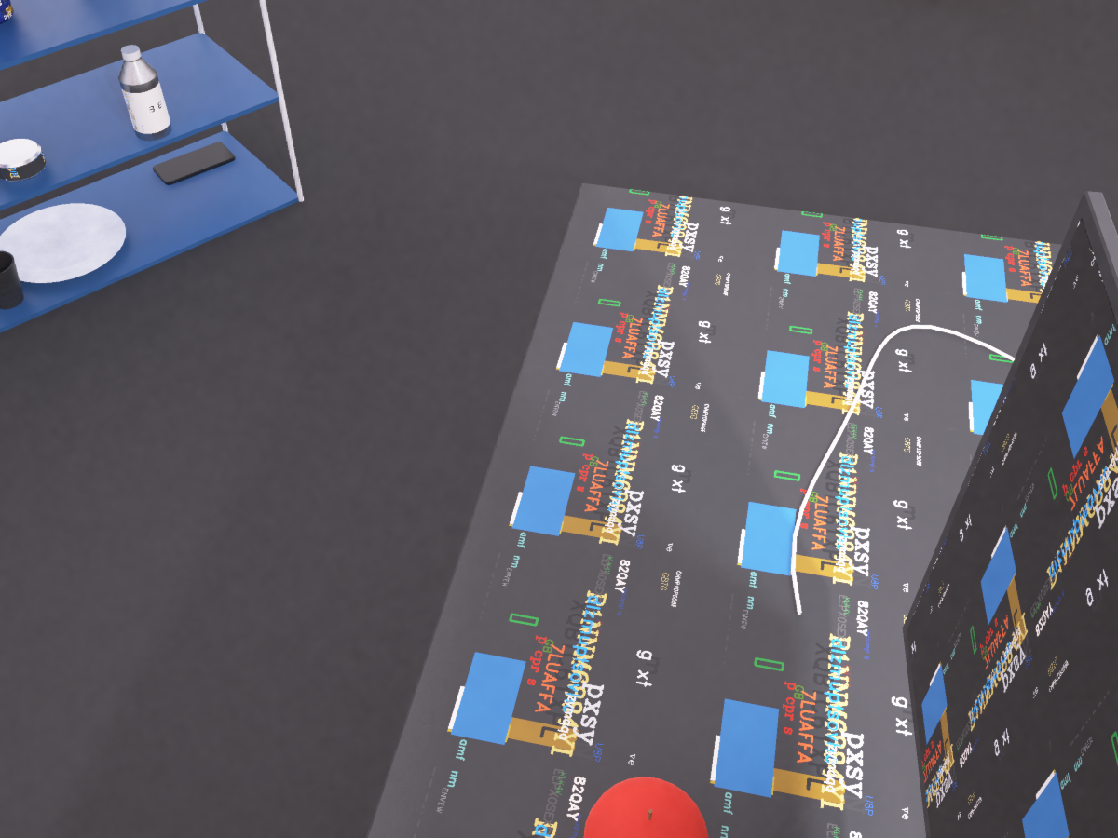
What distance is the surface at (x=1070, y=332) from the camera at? 0.513m
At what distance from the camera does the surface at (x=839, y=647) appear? 0.860m
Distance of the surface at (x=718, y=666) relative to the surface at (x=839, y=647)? 0.094m
